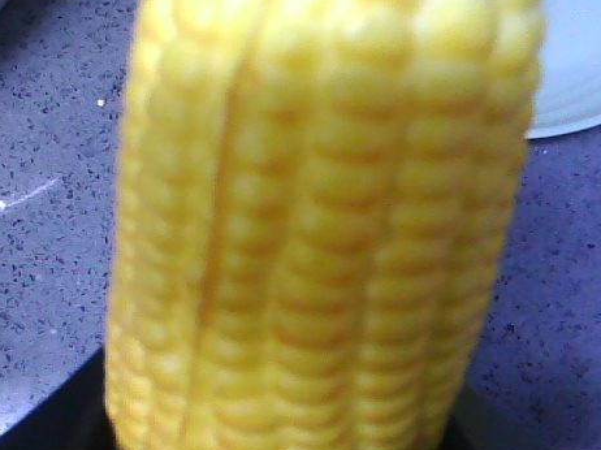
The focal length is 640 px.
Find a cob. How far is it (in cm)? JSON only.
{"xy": [333, 85], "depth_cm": 6.2}
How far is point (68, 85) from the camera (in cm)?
25.6
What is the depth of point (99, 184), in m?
0.247
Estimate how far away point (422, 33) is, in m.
0.062
